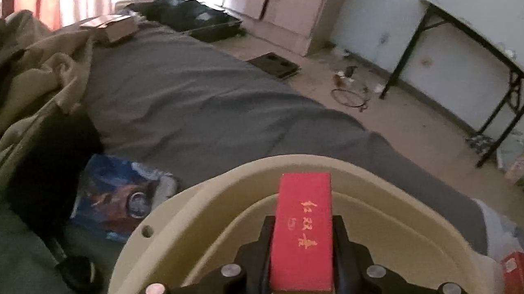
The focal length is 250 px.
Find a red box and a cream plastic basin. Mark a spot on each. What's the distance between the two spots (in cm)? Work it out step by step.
Red box: pixel (302, 236), depth ~ 9.0 cm
Cream plastic basin: pixel (221, 194), depth ~ 14.3 cm
Gap in the image plane ~ 4.8 cm
Depth gap = 14.3 - 9.0 = 5.3 cm
Straight-line distance = sqrt(gap in the image plane**2 + depth gap**2) = sqrt(4.8**2 + 5.3**2) = 7.2 cm
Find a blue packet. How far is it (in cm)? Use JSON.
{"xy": [116, 194], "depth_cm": 13.9}
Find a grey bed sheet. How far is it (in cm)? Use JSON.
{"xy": [205, 104], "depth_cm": 23.2}
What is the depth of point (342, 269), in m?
0.08
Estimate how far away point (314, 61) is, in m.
1.56
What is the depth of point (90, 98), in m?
0.19
